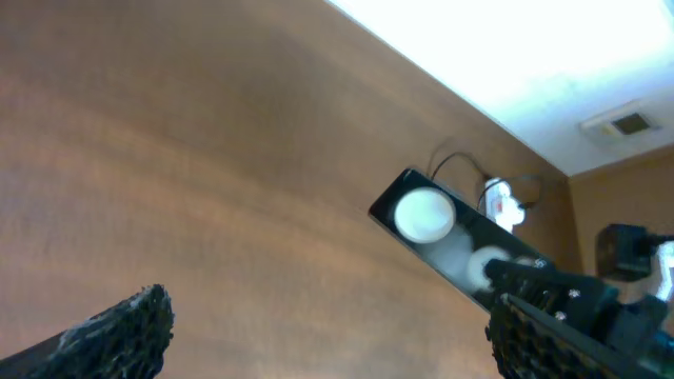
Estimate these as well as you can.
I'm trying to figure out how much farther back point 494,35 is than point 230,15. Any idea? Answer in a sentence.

How much farther point 494,35 is than point 230,15 from the camera: 16.3 centimetres.

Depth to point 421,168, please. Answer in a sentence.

The camera sees point 421,168 at a depth of 67.4 centimetres.

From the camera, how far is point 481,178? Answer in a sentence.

From where the picture was taken, point 481,178 is about 78.7 centimetres away.

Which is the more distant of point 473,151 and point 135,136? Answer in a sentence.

As for point 473,151 and point 135,136, the farther away is point 473,151.

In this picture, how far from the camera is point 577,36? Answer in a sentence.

The camera sees point 577,36 at a depth of 66.2 centimetres.

